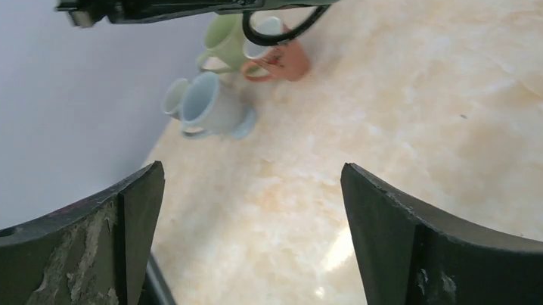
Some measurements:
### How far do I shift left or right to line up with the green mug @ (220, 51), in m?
left: 0.063 metres

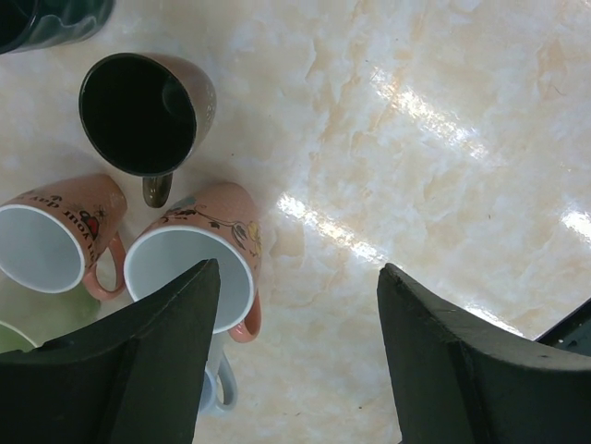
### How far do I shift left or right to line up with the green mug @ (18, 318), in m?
left: 0.213 metres

